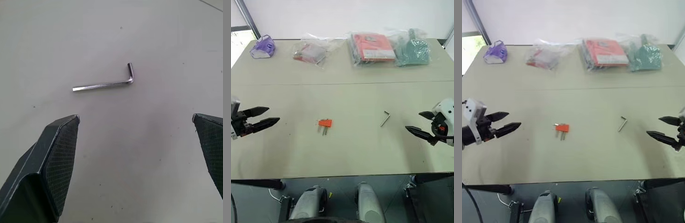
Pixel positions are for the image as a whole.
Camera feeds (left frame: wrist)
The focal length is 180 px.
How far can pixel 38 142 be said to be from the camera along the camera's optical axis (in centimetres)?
6.8

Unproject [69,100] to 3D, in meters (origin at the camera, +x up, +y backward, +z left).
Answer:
(0.011, -0.179, 0.042)

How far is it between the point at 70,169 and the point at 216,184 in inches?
2.56

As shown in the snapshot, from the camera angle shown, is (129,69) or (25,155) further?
(129,69)

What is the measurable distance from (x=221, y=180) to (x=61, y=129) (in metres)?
0.070

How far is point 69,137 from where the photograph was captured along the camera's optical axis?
0.275 ft

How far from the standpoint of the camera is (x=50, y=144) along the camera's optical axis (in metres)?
0.066

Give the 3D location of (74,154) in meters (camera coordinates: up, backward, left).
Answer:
(-0.022, -0.091, 0.019)

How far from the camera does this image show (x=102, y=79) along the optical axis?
0.195 m

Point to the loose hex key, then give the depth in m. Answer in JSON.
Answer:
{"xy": [104, 85], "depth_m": 0.190}

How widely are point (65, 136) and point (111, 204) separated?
0.231 ft

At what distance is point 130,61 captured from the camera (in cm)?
20.8

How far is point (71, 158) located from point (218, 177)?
65 mm

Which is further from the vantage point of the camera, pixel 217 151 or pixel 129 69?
pixel 129 69

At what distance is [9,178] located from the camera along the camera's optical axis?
2.24 inches

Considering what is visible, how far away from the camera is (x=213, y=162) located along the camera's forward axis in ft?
0.268

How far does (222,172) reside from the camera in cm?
7.5
